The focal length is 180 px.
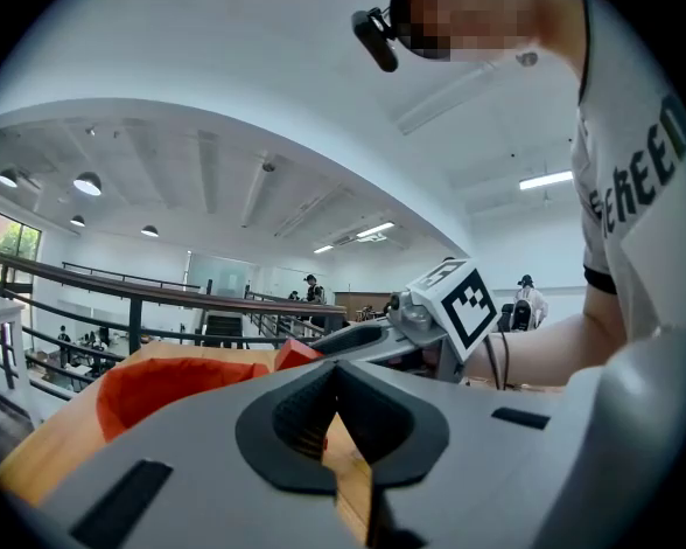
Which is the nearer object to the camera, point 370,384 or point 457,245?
point 370,384

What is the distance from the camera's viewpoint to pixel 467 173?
2.554m

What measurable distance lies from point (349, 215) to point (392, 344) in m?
4.709

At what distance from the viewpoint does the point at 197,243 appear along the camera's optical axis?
424.9 cm

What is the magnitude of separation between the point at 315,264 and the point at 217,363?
223.68 inches

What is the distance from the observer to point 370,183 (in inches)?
61.17

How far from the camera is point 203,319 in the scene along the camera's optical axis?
156.41 inches

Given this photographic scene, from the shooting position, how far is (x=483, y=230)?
330.9 cm

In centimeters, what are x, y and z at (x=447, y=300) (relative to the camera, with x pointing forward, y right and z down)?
(13.1, 8.5, 2.1)

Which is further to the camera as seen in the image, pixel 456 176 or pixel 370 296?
pixel 370 296

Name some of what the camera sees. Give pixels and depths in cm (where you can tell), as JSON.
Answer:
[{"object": "held block", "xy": [294, 353], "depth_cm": 14.8}, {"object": "container", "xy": [161, 389]}]

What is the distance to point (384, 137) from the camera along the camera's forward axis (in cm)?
181.0

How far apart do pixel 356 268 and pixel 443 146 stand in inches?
159.25

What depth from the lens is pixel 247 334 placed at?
3972 mm

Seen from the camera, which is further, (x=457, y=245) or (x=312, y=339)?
(x=457, y=245)

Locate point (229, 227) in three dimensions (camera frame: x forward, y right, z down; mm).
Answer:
(4806, -3543, -1500)

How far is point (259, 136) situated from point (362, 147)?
3.262ft

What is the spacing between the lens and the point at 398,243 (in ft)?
15.498
